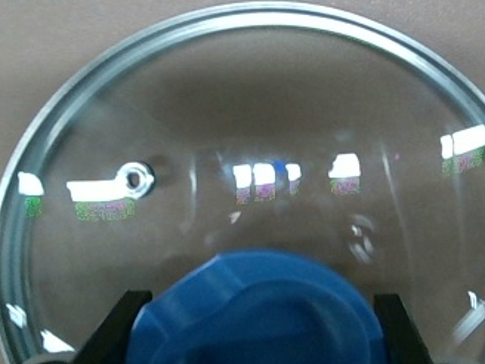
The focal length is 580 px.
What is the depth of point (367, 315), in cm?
13.6
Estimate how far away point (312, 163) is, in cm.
17.6
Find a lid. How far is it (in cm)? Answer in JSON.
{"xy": [266, 125], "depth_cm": 17.4}
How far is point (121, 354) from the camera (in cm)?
13.6
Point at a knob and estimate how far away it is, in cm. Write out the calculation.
Location: (252, 339)
Edges: (127, 349), (385, 349)
Span in the image = 385 − 127 = 258 px
Physical span ≈ 6.1 cm
Distance from the camera = focal length × physical span ÷ span in the image = 580 × 6.1 ÷ 258 = 13.7 cm
